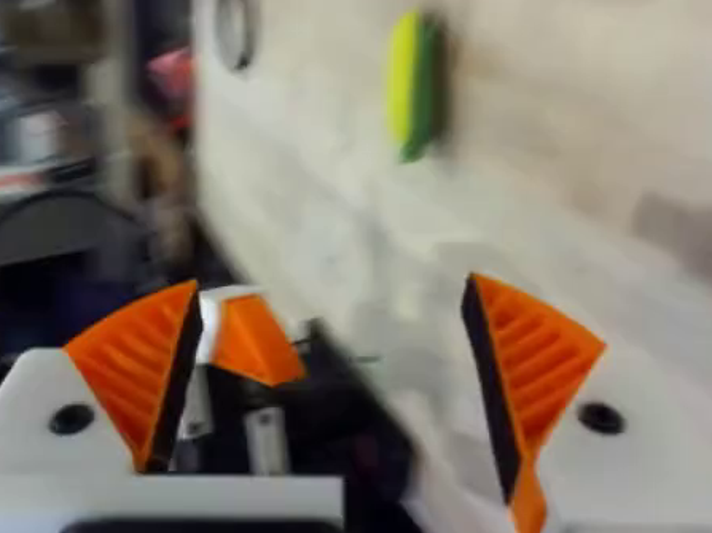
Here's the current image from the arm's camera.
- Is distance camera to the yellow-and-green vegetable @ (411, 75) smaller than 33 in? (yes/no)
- Yes.
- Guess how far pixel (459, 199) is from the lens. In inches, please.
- 15.5 in.
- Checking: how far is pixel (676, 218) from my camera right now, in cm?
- 26.8 cm.
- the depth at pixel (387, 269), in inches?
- 19.1 in.
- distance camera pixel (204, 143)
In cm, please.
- 87.3 cm.
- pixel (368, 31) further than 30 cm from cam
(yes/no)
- Yes.
